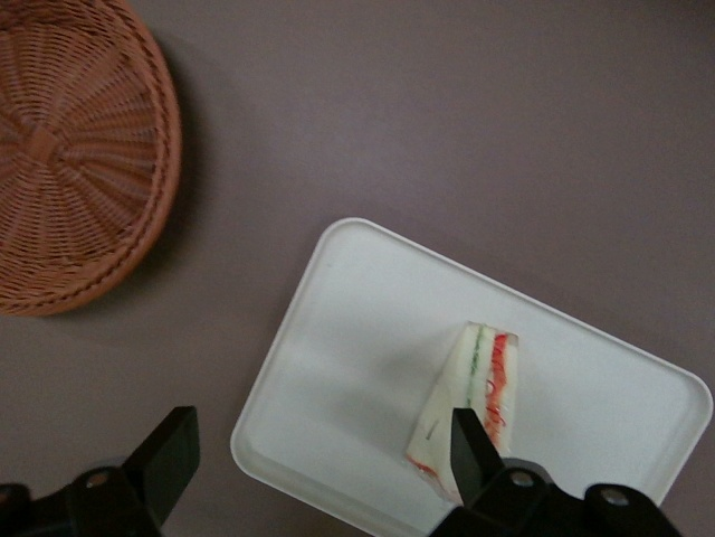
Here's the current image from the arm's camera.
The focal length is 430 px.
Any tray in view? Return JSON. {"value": true}
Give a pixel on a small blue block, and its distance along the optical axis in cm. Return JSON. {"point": null, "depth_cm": null}
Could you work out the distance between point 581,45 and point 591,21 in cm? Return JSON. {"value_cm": 2.0}
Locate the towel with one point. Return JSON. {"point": null}
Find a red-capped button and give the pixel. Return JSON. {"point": null}
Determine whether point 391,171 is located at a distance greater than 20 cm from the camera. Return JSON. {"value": true}
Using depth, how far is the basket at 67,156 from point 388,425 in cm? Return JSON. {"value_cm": 38.5}
